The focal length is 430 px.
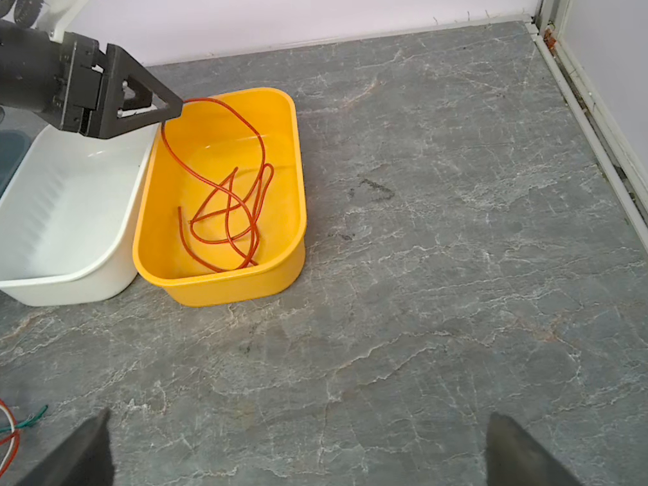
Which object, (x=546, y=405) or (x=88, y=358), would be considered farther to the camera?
(x=88, y=358)

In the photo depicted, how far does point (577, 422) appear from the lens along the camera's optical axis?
0.34 metres

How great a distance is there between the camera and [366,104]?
1.830 ft

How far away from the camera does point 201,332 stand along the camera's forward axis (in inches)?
16.21

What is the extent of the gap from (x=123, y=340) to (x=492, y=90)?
50.3 cm

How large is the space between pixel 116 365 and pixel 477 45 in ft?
1.91

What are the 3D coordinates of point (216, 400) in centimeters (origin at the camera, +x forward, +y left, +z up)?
(37.7, 9.2, -12.2)

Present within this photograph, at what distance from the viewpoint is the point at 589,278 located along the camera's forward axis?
0.40m

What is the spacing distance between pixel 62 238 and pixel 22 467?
22.9cm

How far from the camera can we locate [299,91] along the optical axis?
592 millimetres

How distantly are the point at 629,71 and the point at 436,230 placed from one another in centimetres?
28.9

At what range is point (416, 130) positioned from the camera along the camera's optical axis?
0.52 m

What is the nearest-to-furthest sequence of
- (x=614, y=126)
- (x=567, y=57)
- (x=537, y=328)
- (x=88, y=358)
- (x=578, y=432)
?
(x=578, y=432) < (x=537, y=328) < (x=88, y=358) < (x=614, y=126) < (x=567, y=57)

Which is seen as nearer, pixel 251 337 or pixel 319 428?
pixel 319 428

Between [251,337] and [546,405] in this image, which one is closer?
[546,405]

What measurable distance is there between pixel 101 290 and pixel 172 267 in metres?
0.07

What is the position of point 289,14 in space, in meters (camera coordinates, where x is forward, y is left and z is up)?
(0.652, 0.055, 0.341)

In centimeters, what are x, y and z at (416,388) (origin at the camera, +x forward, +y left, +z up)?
(36.5, -7.2, -10.6)

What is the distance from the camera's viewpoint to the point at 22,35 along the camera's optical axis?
27.6cm

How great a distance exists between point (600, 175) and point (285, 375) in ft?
1.19

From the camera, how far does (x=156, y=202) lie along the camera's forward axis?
1.445 ft

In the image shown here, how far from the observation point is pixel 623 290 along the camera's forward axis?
386 millimetres

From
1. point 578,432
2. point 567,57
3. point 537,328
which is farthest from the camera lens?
point 567,57
